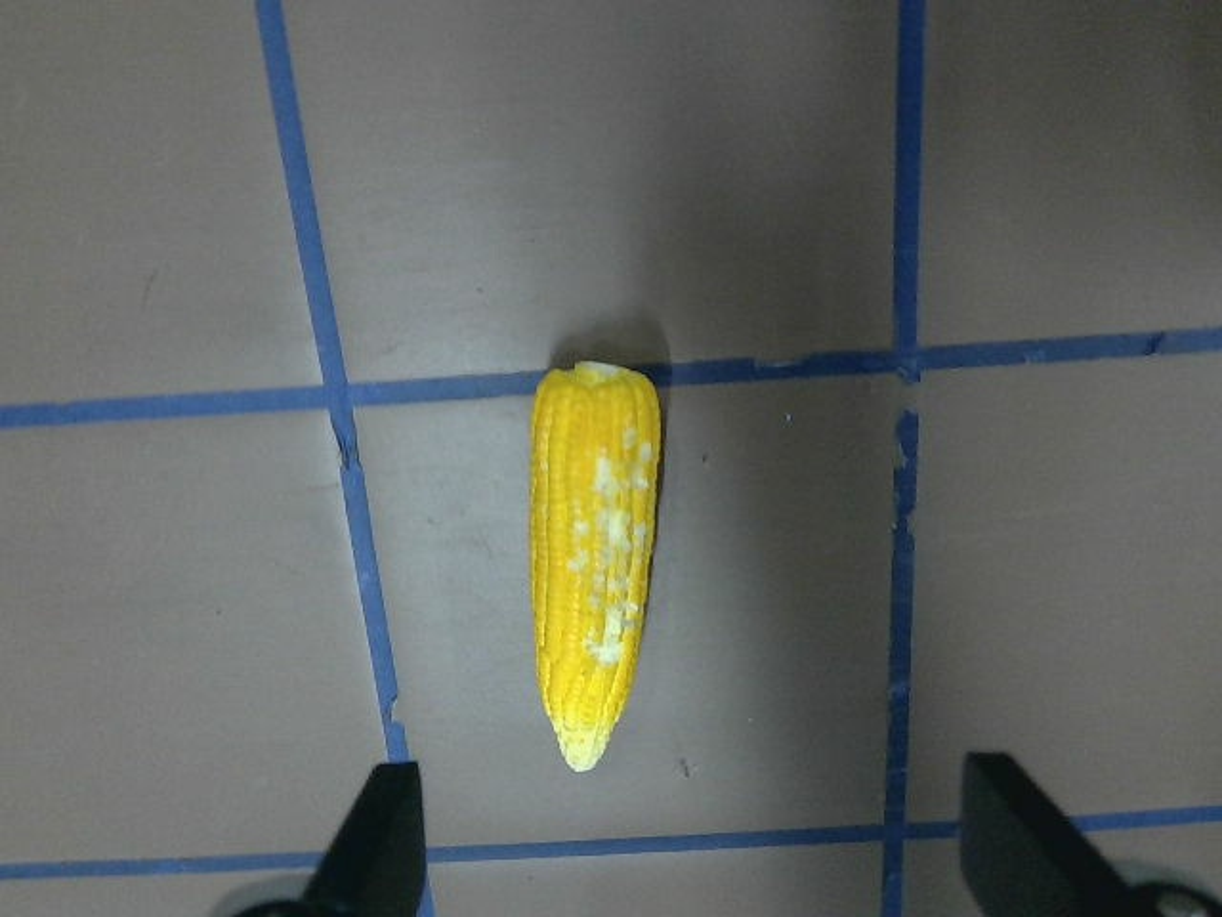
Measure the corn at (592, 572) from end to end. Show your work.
Actual span ~ 17.7 cm
Endpoints: (587, 769), (598, 364)
Apparent span = sqrt((598 - 587)**2 + (769 - 364)**2) = 405 px
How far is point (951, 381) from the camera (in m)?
0.375
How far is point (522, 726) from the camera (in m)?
0.430
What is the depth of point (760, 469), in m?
0.388
